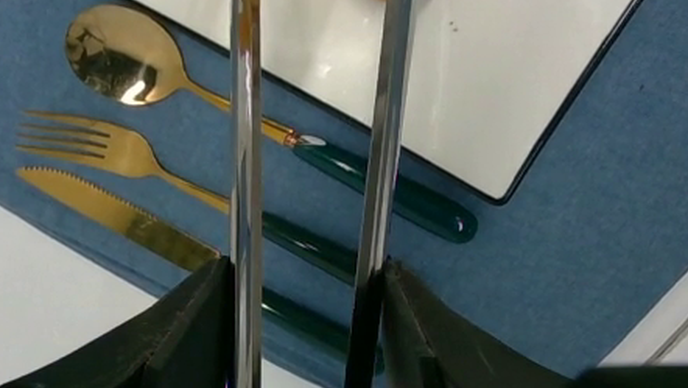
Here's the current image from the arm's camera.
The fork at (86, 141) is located 16.6 centimetres from the end effector's fingertips.
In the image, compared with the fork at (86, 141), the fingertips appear lower.
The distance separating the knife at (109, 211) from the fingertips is 16.8 centimetres.
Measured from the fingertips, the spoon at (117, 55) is 14.7 centimetres away.
